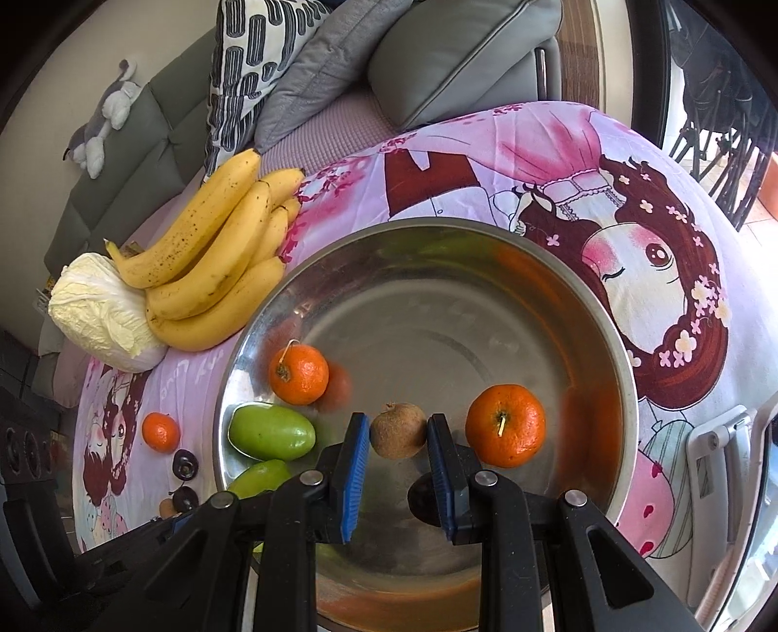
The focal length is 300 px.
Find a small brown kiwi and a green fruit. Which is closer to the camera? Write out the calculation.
Small brown kiwi: at (398, 430), depth: about 11.5 cm
Green fruit: at (266, 433), depth: about 14.8 cm
Depths: 11.5 < 14.8
Answer: small brown kiwi
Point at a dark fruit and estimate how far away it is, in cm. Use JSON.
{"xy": [185, 462], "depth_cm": 18.7}
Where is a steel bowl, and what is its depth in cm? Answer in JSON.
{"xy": [431, 312], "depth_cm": 17.4}
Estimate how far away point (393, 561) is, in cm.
12.6
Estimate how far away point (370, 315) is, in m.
0.189
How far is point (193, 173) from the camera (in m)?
0.735
